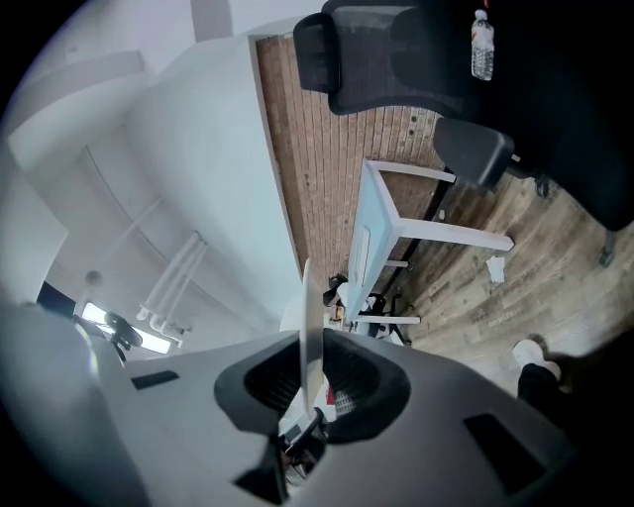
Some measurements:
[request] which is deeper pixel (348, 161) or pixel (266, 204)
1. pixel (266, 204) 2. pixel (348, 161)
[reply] 1.
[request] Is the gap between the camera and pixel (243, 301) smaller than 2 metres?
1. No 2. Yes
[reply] 1.
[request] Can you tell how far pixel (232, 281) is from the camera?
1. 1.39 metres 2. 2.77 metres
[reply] 2.
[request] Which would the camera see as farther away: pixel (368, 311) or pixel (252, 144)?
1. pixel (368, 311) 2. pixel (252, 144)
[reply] 1.
